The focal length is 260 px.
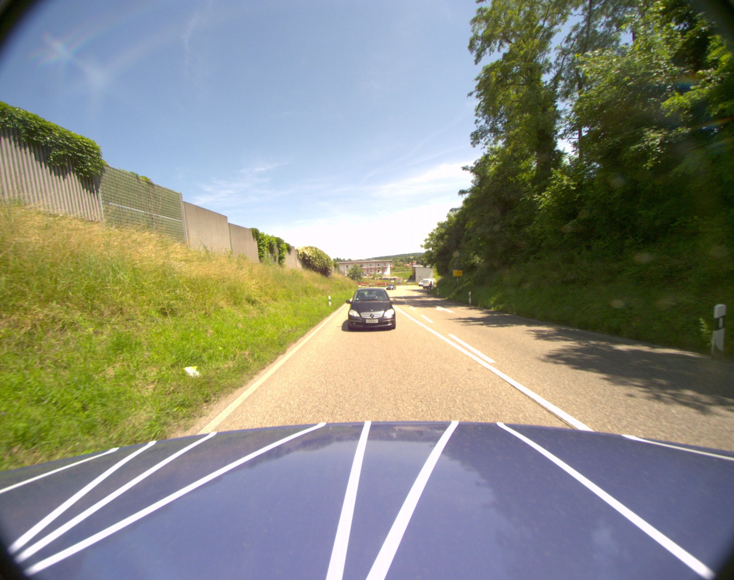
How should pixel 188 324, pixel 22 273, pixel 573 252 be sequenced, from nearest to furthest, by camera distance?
pixel 22 273
pixel 188 324
pixel 573 252

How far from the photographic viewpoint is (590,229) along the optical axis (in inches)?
473

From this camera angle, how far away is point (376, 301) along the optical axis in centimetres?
1091

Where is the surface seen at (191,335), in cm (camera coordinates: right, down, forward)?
(-406, 97, 591)

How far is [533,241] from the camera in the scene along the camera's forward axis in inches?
674

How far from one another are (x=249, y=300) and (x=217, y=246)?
10.8m

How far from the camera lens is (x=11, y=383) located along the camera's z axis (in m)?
2.92

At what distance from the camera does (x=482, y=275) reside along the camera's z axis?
2356 cm

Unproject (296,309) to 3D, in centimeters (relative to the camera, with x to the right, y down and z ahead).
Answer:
(-420, 94, 1504)

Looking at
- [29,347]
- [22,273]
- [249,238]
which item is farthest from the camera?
[249,238]

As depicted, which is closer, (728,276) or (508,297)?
(728,276)

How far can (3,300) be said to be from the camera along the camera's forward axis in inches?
139

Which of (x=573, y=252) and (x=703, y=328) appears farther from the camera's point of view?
(x=573, y=252)

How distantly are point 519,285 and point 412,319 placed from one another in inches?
327

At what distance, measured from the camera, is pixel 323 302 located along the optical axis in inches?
879

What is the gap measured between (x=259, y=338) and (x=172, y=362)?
11.4 ft

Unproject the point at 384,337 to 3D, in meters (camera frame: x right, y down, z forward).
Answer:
(0.53, 1.49, 8.62)

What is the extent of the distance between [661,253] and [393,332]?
892cm

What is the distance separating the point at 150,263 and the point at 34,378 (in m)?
4.37

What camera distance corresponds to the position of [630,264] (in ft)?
30.0

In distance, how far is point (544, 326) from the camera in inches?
379

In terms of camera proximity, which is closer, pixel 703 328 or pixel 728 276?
pixel 703 328

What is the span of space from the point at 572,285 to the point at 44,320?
16176mm
